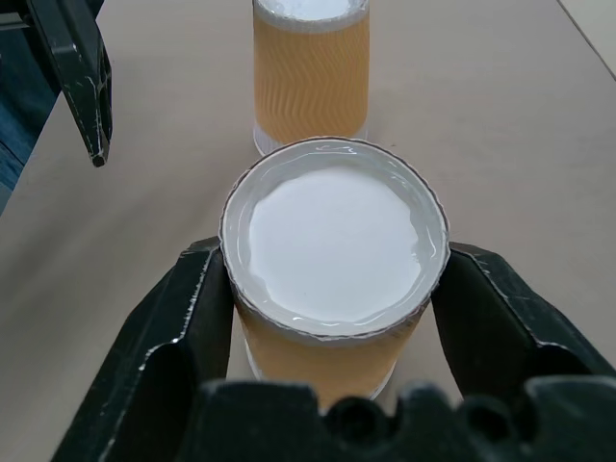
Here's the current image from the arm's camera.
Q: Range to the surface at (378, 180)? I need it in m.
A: 0.10m
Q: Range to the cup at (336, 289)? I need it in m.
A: 0.08m
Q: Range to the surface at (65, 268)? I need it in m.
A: 0.19m
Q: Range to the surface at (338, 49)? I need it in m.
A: 0.17m
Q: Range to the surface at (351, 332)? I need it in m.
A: 0.08m
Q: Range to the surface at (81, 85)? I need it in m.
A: 0.11m
